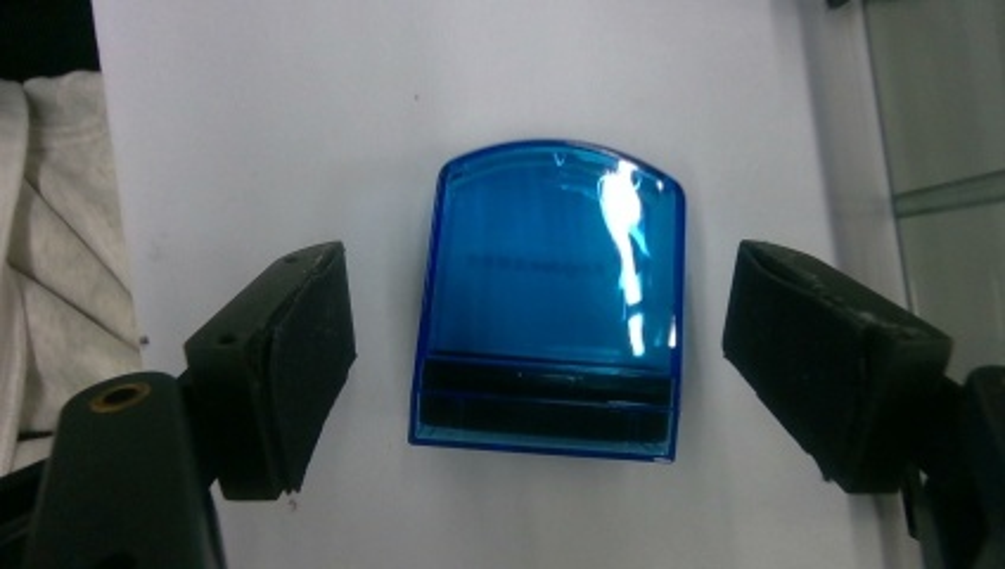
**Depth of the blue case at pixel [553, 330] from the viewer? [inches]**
I'd say 3.8 inches.

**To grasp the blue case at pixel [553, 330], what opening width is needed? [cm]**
It's about 4.9 centimeters across.

